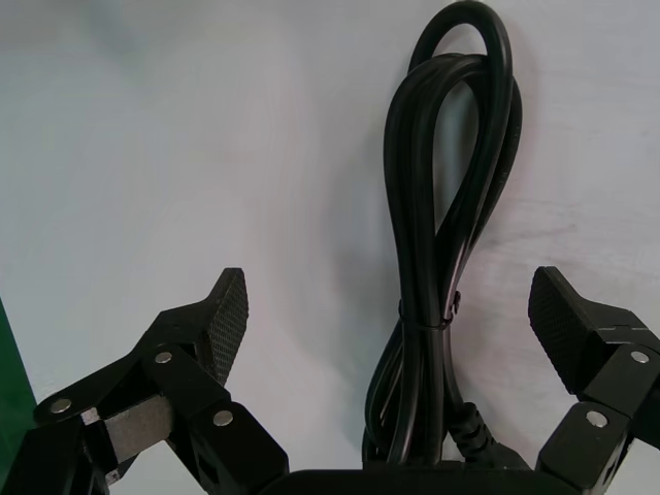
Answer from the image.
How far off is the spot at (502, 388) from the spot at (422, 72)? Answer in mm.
Around 133 mm, point to point.
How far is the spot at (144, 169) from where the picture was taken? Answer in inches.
8.9 in, roughly.
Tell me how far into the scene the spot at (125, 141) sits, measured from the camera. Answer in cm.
The camera is 22.4 cm from the spot at (125, 141).
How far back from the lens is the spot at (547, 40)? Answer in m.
Roughly 0.141 m.
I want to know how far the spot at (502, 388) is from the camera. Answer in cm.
18.7 cm, roughly.
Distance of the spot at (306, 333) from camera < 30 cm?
Yes.
